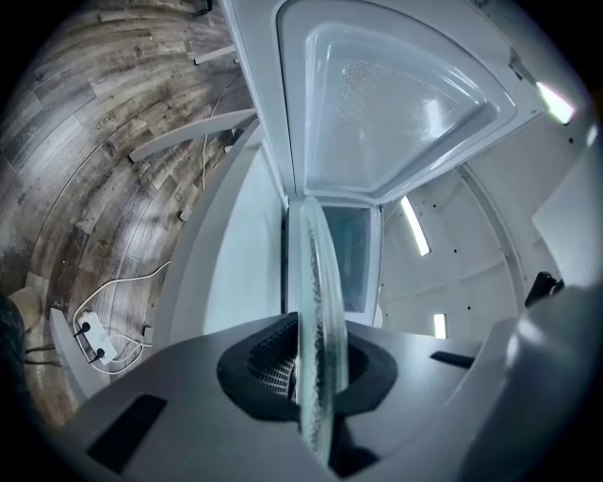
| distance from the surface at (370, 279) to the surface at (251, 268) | 30.2cm |
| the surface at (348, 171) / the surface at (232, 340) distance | 24.3cm |
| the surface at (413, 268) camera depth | 290.8cm |
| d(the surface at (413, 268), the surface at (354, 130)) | 392.9cm |
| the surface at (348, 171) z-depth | 20.5cm |
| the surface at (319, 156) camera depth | 17.2cm |
